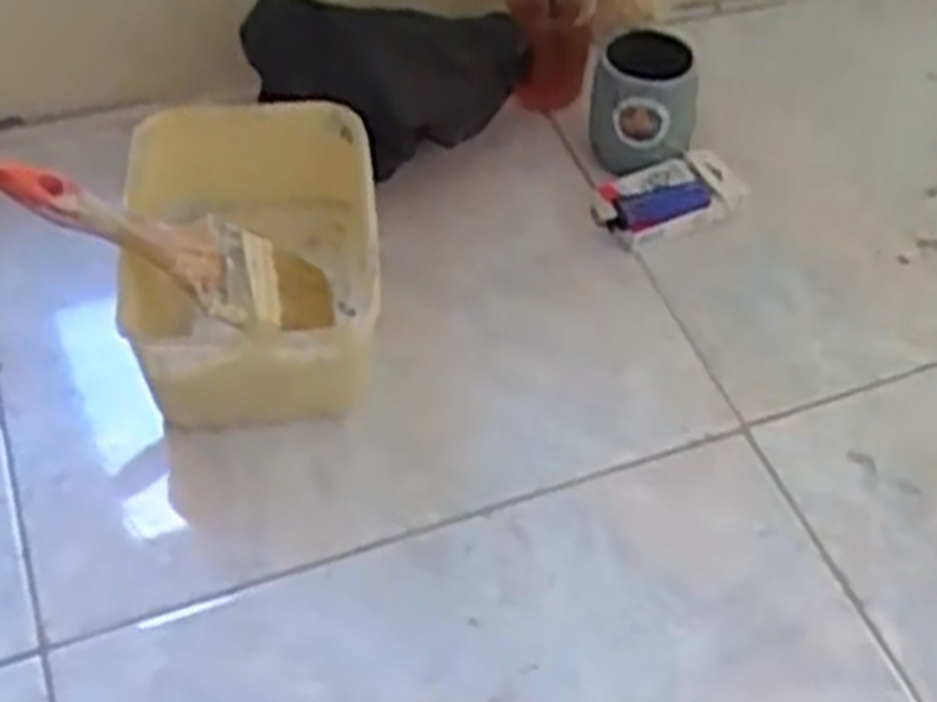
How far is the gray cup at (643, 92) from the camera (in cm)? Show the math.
Opposite edges: (644, 27), (644, 168)
Actual size ≈ 10.0 cm
Size in the image = 168 - 27 = 141 px
Focal length ≈ 1290 px
Distance from the camera = focal length * actual size / size in the image = 1290 * 10.0 / 141 = 91.5 cm
